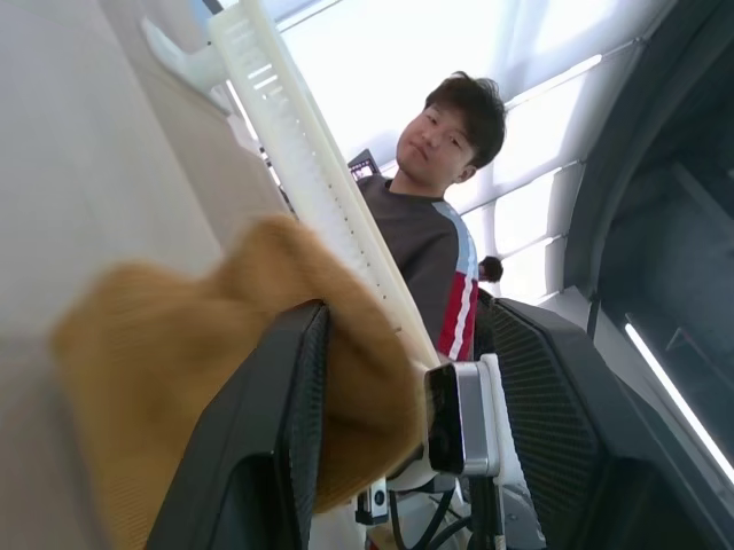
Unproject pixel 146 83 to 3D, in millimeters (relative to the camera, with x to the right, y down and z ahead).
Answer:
(-165, -148, 338)

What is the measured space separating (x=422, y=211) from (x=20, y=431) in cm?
87.4

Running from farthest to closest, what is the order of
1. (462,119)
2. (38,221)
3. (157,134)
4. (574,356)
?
(462,119), (157,134), (38,221), (574,356)

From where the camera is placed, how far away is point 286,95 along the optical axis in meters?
0.33

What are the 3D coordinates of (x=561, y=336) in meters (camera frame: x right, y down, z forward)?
(0.033, 0.010, 0.076)

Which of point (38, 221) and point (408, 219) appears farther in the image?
point (408, 219)

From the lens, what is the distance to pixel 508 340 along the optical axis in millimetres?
93

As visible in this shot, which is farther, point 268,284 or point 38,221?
point 38,221

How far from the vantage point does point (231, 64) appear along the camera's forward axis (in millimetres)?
339

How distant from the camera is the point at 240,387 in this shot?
7.0 centimetres

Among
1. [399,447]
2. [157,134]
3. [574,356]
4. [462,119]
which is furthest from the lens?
[462,119]

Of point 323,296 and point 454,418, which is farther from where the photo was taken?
point 454,418

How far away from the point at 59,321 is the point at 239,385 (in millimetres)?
109

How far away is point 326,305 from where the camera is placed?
0.319 ft

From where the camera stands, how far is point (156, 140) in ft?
0.99

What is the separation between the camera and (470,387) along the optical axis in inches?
6.56

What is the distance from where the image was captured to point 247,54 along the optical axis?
0.33 metres

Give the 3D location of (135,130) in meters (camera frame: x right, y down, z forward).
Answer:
(-0.143, -0.093, 0.279)

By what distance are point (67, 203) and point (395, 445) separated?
0.555ft

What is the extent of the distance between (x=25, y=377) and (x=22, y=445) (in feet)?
0.06

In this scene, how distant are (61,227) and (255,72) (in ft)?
0.69

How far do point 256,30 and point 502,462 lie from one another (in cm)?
32.4

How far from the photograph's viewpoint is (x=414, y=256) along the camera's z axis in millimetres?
906
